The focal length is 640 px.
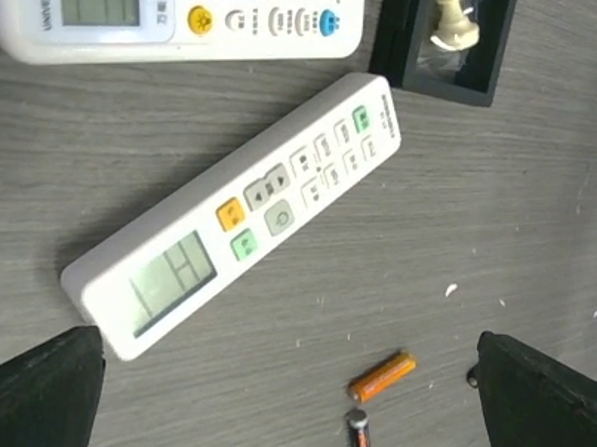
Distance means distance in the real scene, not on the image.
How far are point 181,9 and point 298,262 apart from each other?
0.417ft

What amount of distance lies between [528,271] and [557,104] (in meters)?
0.111

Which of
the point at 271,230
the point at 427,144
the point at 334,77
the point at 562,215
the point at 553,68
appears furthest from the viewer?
the point at 562,215

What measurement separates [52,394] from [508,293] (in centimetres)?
35.6

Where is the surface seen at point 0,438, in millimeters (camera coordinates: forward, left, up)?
(97, 46, -33)

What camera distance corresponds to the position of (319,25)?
23.0 cm

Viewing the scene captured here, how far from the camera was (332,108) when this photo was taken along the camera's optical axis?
0.250 m

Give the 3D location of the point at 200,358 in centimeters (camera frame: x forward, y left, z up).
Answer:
(26.4, 4.1, -5.7)

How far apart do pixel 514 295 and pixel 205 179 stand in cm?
27.1

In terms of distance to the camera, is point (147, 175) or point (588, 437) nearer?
point (588, 437)

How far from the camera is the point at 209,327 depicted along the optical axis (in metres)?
0.262

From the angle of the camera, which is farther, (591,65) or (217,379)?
(591,65)

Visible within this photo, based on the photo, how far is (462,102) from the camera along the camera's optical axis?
0.304 meters

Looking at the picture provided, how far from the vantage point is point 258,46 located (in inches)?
8.49

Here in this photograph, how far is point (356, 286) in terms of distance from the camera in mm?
316

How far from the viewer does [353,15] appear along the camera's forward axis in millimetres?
240

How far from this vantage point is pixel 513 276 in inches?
16.46

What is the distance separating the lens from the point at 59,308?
0.217 m

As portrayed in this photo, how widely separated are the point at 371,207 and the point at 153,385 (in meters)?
0.130

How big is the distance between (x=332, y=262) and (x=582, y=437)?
0.690ft

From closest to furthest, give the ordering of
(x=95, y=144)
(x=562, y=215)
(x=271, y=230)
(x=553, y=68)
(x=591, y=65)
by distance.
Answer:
1. (x=95, y=144)
2. (x=271, y=230)
3. (x=553, y=68)
4. (x=591, y=65)
5. (x=562, y=215)

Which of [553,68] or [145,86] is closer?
[145,86]

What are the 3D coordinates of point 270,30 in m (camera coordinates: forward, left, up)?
(0.217, 0.009, 0.064)
